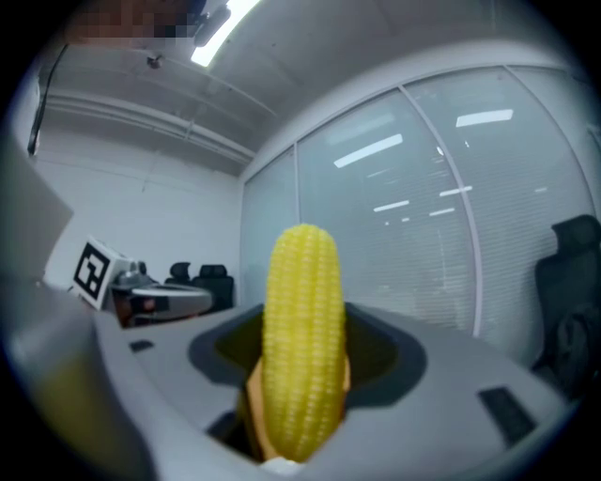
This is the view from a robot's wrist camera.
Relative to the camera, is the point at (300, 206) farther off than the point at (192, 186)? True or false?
False.
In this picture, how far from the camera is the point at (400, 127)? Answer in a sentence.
I'd estimate 70 cm.
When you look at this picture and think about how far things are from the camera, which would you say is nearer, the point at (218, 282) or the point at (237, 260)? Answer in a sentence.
The point at (218, 282) sits closer.
